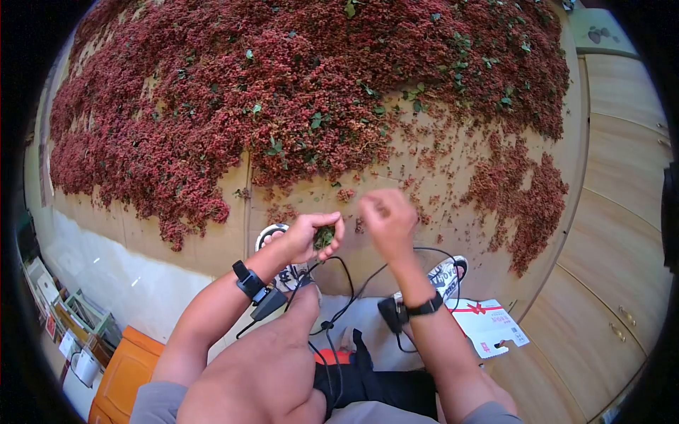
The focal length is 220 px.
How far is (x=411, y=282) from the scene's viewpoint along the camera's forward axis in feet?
1.08

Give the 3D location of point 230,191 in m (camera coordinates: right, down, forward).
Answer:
(-0.268, -0.062, 0.448)

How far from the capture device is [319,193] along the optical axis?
19.01 inches

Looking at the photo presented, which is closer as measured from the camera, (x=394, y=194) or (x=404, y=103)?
(x=394, y=194)

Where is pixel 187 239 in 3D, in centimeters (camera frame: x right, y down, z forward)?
(-43.4, 5.7, 47.7)

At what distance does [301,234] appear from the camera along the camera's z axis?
0.35 m

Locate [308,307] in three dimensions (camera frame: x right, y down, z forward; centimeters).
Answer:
(-8.3, 19.4, 44.2)

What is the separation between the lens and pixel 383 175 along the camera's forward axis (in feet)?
1.57

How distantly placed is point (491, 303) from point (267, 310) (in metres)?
0.84

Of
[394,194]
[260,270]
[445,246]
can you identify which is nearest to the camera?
[260,270]

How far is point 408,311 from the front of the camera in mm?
331

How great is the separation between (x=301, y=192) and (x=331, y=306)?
33.9 centimetres

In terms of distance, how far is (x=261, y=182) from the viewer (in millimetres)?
430

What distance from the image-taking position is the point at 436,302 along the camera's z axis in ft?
1.05

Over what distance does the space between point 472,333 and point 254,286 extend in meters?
0.61

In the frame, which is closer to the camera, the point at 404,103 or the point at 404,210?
the point at 404,210

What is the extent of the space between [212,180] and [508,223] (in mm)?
855

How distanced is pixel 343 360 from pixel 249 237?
39.8 cm

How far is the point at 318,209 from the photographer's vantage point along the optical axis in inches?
19.40

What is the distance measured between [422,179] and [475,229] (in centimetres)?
25.4

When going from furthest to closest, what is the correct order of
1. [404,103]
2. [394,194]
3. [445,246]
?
[445,246], [404,103], [394,194]

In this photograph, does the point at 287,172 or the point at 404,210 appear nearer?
the point at 404,210

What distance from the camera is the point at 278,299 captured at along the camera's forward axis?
13.05 inches
